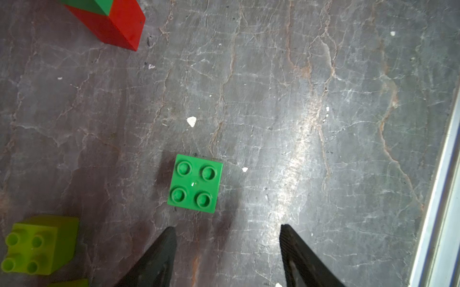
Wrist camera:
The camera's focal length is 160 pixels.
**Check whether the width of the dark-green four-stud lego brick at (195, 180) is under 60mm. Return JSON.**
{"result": true}

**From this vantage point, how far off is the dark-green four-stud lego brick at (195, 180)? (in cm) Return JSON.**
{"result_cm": 10.6}

